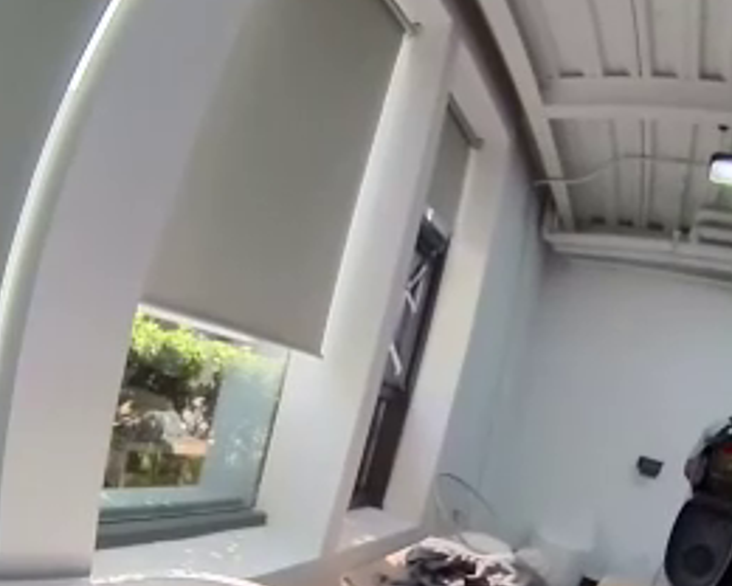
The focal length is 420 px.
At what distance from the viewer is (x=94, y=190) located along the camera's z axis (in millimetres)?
663

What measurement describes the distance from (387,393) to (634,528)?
2.111 m

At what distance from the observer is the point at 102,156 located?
0.675 meters

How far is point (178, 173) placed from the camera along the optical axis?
80.6 centimetres

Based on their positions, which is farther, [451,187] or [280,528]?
[451,187]

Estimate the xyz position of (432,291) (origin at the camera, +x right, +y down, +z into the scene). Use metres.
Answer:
(0.342, -0.012, 2.229)

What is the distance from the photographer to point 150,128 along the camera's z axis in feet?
2.463

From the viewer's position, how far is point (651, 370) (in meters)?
2.750

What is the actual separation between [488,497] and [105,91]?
3.193m

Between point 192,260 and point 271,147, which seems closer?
point 192,260

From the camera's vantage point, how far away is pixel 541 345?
3.190 meters

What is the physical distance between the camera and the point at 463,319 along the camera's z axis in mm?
2118

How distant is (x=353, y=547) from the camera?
137.7 centimetres

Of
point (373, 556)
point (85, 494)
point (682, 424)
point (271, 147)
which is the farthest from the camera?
point (682, 424)

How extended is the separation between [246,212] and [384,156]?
0.664m

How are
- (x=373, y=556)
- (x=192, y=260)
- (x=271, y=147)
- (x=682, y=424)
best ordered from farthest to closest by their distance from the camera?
1. (x=682, y=424)
2. (x=373, y=556)
3. (x=271, y=147)
4. (x=192, y=260)

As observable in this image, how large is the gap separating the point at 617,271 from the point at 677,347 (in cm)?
71.0

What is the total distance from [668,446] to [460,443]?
1642 mm

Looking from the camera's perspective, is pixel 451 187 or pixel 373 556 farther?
pixel 451 187

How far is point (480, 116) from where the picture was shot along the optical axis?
2.178 m

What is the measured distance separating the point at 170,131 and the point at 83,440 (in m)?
0.617

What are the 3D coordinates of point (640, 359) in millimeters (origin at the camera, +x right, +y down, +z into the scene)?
(1986, 387, 2812)

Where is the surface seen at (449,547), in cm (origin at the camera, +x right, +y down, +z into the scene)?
(24.3, 67.7, 100.5)
